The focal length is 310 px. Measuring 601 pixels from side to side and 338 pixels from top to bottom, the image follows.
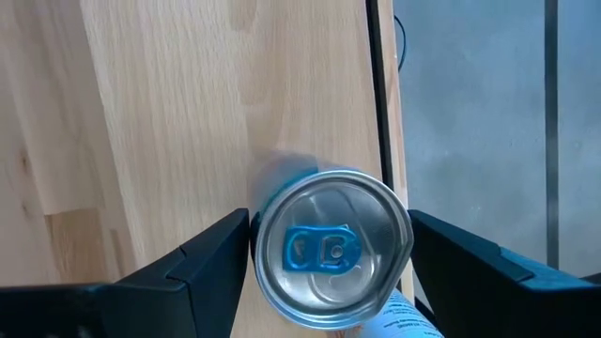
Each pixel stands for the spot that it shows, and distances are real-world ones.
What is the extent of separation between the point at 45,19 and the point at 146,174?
0.142 meters

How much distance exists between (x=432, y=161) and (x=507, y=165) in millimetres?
391

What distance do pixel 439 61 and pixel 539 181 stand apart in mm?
767

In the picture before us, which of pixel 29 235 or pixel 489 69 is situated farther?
pixel 489 69

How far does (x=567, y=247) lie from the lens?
1.510 m

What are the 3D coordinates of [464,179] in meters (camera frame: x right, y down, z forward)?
(0.688, 0.042, 1.323)

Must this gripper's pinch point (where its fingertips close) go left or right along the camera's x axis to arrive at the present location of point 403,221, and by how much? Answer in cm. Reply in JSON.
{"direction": "right", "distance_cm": 2.1}

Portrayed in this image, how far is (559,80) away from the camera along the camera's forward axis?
1.381 meters

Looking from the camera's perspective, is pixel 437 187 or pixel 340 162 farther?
pixel 437 187

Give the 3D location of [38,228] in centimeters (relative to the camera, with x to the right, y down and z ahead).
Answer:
(-21.4, 4.7, 23.9)

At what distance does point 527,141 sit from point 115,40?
1.636 metres

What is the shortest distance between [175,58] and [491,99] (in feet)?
4.705

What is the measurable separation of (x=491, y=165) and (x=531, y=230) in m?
0.409

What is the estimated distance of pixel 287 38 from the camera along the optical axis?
0.223 m

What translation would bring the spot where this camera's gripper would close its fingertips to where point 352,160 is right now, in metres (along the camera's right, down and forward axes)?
(0.026, -0.027, 0.135)

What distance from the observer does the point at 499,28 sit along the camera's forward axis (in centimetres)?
127.9

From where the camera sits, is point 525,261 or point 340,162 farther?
point 340,162

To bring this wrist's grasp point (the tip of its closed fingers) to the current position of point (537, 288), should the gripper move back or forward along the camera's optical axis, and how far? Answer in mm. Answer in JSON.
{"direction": "back", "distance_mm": 53}

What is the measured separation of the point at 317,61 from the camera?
0.229 meters

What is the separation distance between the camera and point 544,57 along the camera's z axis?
1348 mm

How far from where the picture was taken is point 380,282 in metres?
0.100

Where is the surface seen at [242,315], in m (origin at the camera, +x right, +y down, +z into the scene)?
(-0.051, 0.115, 0.239)

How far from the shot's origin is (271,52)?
22.1 cm

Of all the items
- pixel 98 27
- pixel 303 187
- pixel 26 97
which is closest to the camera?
pixel 303 187

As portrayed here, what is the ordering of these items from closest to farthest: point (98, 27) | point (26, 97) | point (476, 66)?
point (98, 27), point (26, 97), point (476, 66)

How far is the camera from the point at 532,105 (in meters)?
1.362

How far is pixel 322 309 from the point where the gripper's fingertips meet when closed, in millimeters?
29
